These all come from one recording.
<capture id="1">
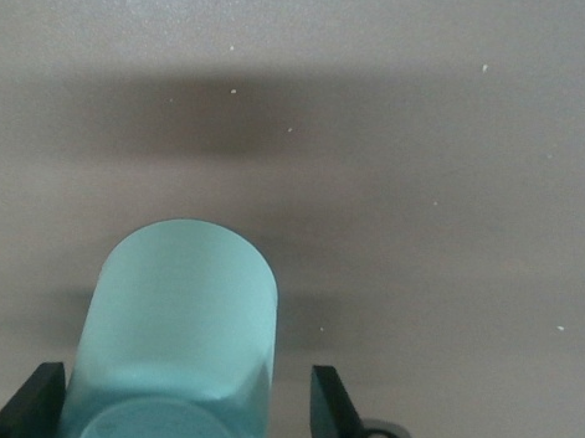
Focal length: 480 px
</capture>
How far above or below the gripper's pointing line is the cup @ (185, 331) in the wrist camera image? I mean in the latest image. 2.8 cm up.
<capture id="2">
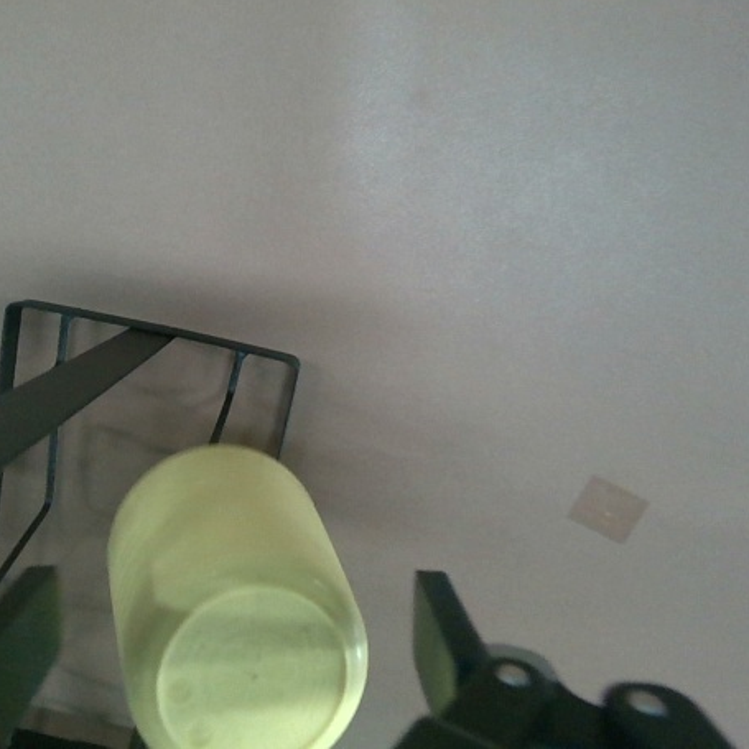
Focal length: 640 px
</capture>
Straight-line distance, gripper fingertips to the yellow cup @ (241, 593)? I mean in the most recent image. 1.5 cm.
